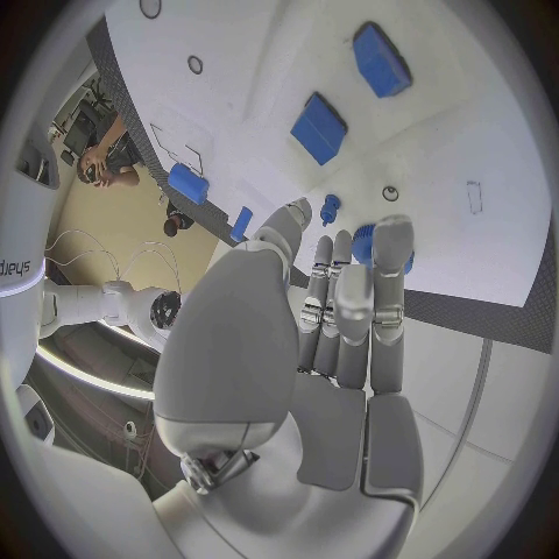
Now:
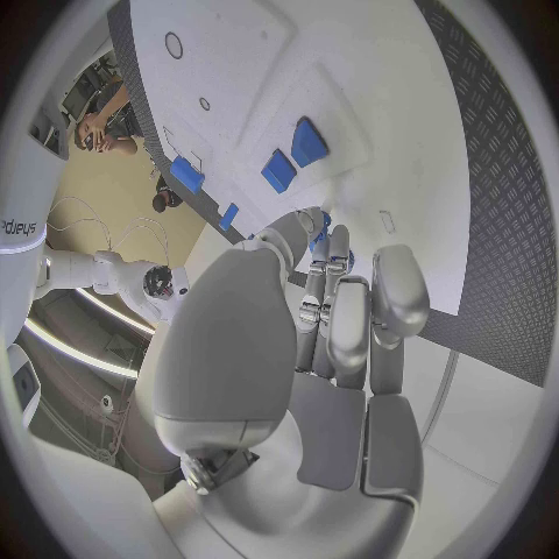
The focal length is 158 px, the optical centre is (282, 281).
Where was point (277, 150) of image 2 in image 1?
[315, 95]
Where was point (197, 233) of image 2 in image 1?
[210, 253]
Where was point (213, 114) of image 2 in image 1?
[208, 77]
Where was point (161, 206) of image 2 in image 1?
[172, 230]
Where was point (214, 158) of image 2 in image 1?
[217, 151]
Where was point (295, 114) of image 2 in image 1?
[348, 23]
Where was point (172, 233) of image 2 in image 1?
[186, 255]
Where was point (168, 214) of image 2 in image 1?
[179, 237]
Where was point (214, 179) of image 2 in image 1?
[220, 183]
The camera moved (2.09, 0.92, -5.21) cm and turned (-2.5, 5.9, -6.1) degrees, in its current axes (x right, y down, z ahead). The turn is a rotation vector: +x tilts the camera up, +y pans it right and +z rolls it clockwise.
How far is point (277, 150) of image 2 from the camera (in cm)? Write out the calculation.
In image 1: (315, 95)
Lens distortion: too large to triangulate
Depth by eye ~ 10.5 cm
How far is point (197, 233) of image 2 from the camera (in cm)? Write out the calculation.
In image 1: (210, 253)
Lens distortion: too large to triangulate
Depth by eye ~ 217.8 cm
